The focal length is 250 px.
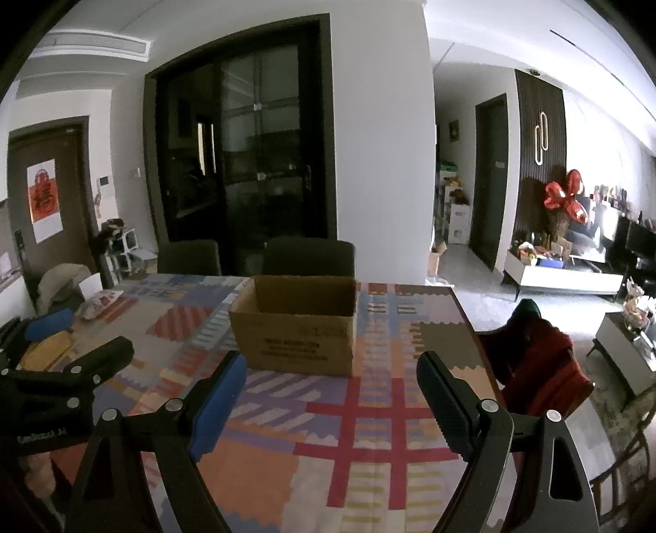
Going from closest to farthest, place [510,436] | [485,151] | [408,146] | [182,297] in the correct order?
[510,436] < [182,297] < [408,146] < [485,151]

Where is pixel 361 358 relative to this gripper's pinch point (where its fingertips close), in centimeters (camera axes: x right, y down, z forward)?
(6.2, 12.8, 39.5)

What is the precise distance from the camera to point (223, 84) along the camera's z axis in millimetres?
1254

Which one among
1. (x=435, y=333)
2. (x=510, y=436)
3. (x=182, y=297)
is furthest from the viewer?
(x=182, y=297)

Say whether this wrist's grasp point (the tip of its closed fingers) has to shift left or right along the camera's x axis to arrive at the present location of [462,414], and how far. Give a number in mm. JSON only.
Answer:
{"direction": "right", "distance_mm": 45}

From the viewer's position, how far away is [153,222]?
171.2 centimetres

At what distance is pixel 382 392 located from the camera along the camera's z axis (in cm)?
43.7

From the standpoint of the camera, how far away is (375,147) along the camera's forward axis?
130.5 centimetres

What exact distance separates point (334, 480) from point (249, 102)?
75.25 inches

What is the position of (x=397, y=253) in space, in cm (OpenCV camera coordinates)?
(42.1, -18.9, 158.4)

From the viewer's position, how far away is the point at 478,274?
253.3 cm

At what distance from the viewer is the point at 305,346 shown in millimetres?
444

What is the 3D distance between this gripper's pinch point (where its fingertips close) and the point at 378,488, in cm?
30.0

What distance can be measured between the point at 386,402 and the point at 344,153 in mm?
1342

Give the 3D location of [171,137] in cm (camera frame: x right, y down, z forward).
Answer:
(-135.9, -122.4, 156.0)

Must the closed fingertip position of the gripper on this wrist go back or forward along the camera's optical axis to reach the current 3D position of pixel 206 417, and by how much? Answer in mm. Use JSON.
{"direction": "back", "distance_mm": 56}

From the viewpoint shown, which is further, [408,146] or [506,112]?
[506,112]

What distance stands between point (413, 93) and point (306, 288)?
1352 mm

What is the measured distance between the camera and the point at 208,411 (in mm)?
76

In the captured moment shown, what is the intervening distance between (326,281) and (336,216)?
106.7cm

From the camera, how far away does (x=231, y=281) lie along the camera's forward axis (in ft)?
2.90

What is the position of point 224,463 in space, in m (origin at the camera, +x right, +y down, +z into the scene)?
(-0.171, 0.288, 0.298)

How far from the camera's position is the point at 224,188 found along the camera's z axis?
1.63 metres

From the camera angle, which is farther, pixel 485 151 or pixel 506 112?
pixel 485 151

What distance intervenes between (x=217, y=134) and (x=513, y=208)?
106.76 inches

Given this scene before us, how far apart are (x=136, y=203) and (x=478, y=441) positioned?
248.6 cm

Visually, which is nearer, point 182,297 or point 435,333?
point 435,333
